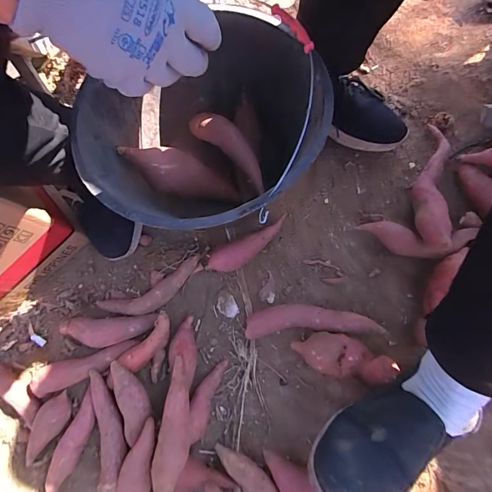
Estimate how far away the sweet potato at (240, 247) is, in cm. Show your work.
Edges: (204, 266), (280, 229)
Actual size ≈ 12.7 cm
Size in the image = √((280 - 204)² + (266 - 229)²) = 85 px
Focal length ≈ 350 px
Depth = focal length · actual size / size in the image = 350 · 12.7 / 85 = 52.3 cm
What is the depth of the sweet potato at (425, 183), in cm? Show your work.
Edges: (430, 124), (432, 249)
Actual size ≈ 18.6 cm
Size in the image = √((432 - 430)² + (249 - 124)²) = 125 px
Depth = focal length · actual size / size in the image = 350 · 18.6 / 125 = 52.1 cm
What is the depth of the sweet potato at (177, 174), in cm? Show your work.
Edges: (117, 148), (238, 198)
Actual size ≈ 19.3 cm
Size in the image = √((238 - 117)² + (198 - 148)²) = 131 px
Depth = focal length · actual size / size in the image = 350 · 19.3 / 131 = 51.6 cm
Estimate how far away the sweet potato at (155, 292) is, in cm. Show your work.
Edges: (98, 306), (200, 256)
Actual size ≈ 17.1 cm
Size in the image = √((200 - 98)² + (306 - 256)²) = 114 px
Depth = focal length · actual size / size in the image = 350 · 17.1 / 114 = 52.5 cm
